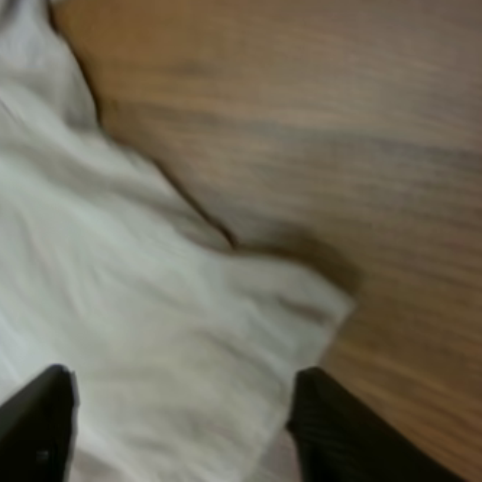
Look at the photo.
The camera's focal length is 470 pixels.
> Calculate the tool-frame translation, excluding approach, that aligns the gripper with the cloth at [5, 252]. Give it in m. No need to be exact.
Left 0.12 meters, down 0.08 meters
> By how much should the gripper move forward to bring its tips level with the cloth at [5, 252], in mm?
Approximately 206 millimeters
